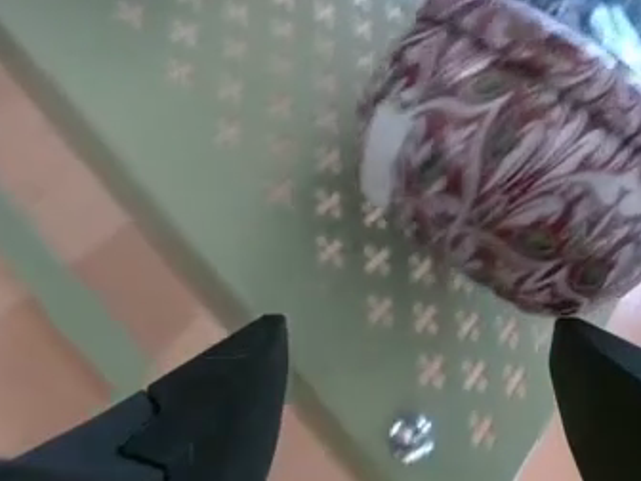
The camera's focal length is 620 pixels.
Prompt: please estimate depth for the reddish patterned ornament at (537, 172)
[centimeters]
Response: Looks like 10.0 centimetres.

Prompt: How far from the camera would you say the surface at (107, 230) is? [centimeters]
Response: 24.9 centimetres or so.

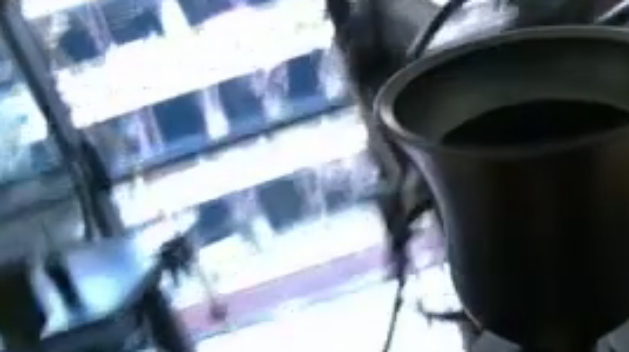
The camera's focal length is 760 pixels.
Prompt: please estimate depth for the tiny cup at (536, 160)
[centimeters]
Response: Looks like 7.5 centimetres.

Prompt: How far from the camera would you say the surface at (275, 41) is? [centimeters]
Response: 320.7 centimetres or so.

